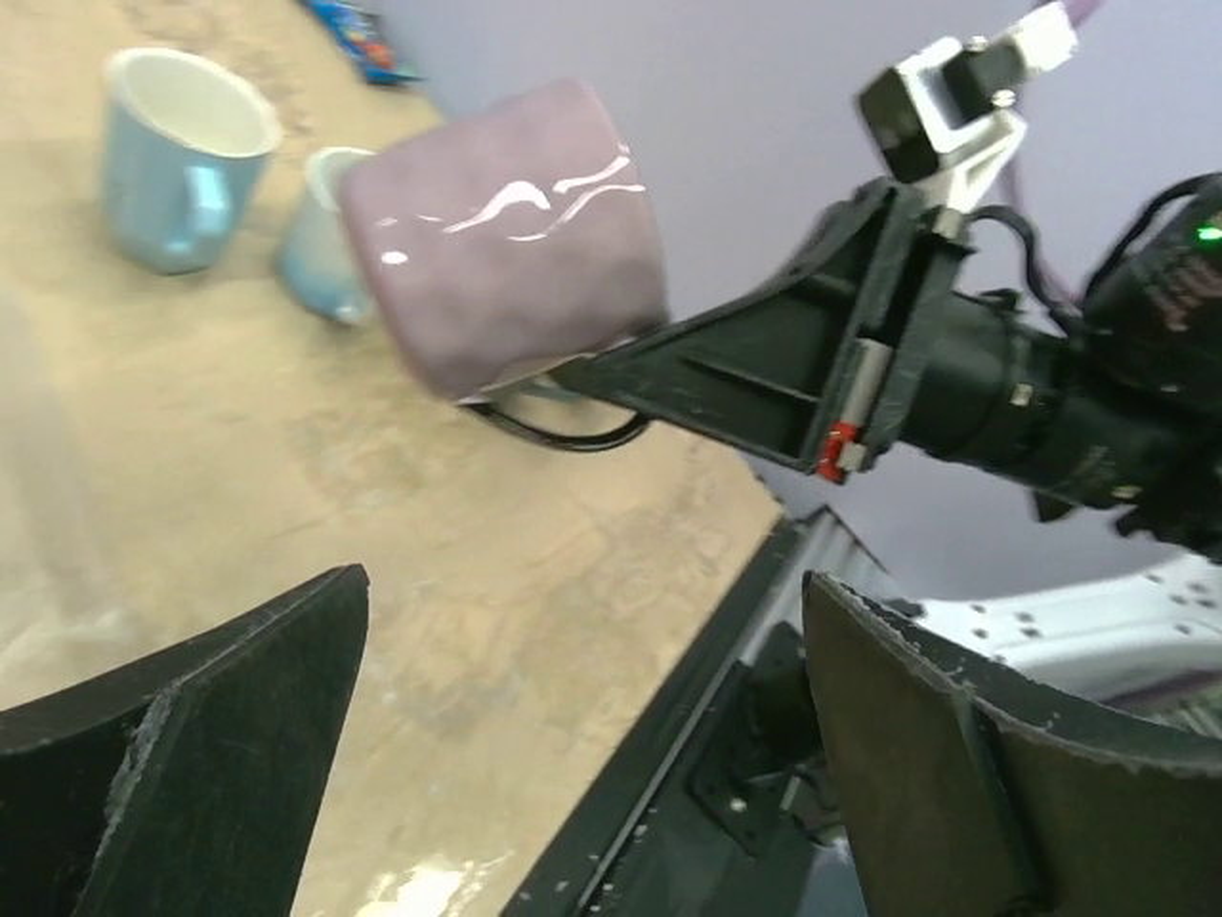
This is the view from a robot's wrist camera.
width of the light blue mug @ <184, 170>? Use inches. Just the number.
3.3
What would the light blue mug @ <184, 170> measure tip to tip? Use inches. Just the number.
4.9
